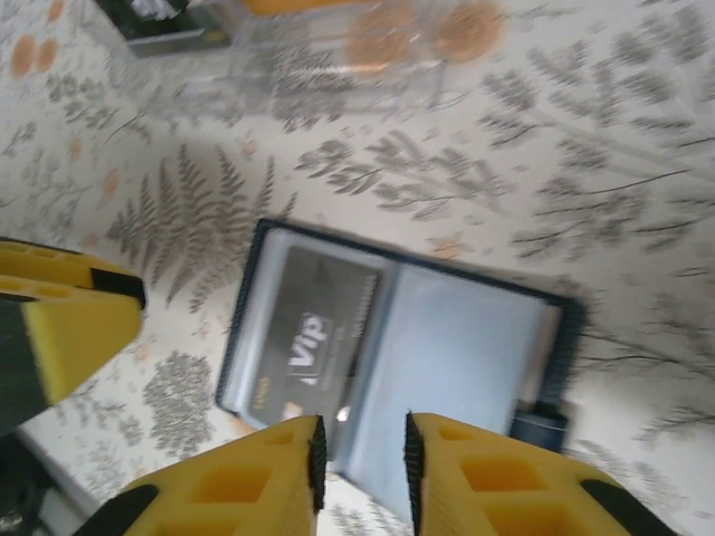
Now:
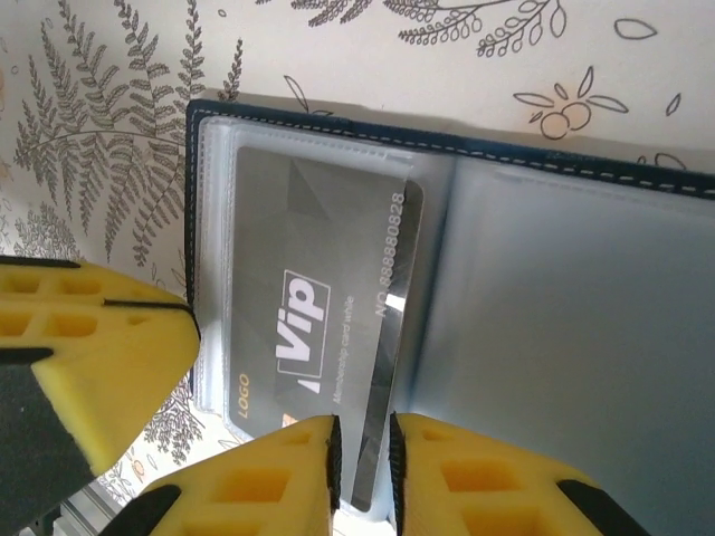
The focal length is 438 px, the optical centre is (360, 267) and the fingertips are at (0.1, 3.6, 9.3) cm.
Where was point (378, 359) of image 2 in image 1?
[352, 361]
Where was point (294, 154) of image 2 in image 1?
[320, 253]
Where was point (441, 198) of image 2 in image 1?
[390, 280]
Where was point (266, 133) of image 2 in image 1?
[306, 240]
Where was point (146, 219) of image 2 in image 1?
[207, 282]
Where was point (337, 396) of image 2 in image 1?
[326, 386]
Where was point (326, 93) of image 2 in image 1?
[338, 225]
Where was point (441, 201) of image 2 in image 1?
[390, 281]
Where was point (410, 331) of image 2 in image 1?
[371, 346]
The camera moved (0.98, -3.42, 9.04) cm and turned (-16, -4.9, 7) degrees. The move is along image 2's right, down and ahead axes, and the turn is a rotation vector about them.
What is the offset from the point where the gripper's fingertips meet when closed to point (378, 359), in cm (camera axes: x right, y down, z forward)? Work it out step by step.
Match in image 1: (352, 361)
Lens distortion: small
With the camera's turn undone = (352, 361) rotated by (16, 4.9, -7) degrees = (393, 236)
Disparity in y = 236 - 359 = -123 px
Pixels from centre = 236 - 267 = -31 px
Depth = (focal length * move down - pixels from centre * move ahead) / disparity = (438 * (-3.42) - (-31) * 9.04) / (-123) = (-1497.96 - (-280.24)) / (-123) = -1217.72 / (-123) = 9.9 cm
Right of the camera = (x - centre x) * depth / focal length = (378 - 360) * 9.9 / 438 = 0.4 cm
Down from the camera = (y - centre y) * depth / focal length = (359 - 267) * 9.9 / 438 = 2.1 cm
From the fingertips = (right, down, depth) - fingertips = (0.4, 2.1, 9.9) - (0.1, 3.6, 9.3) = (0.3, -1.5, 0.6) cm
Would the fingertips close on that exact spot? maybe
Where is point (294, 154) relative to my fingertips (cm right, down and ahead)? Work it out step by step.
Match in image 1: (320, 253)
Lens distortion: small
With the camera's turn undone = (320, 253) rotated by (16, 4.9, -7) degrees = (347, 130)
Disparity in x = 347 - 294 = 53 px
Pixels from centre = 347 - 360 = -13 px
Depth = (focal length * move right - pixels from centre * move ahead) / disparity = (438 * 0.98 - (-13) * 9.04) / 53 = (429.24 - (-117.52)) / 53 = 546.76 / 53 = 10.3 cm
Right of the camera = (x - centre x) * depth / focal length = (294 - 360) * 10.3 / 438 = -1.6 cm
Down from the camera = (y - centre y) * depth / focal length = (154 - 267) * 10.3 / 438 = -2.7 cm
From the fingertips = (right, down, depth) - fingertips = (-1.6, -2.7, 10.3) - (0.1, 3.6, 9.3) = (-1.7, -6.3, 1.0) cm
Would the fingertips close on that exact spot? no
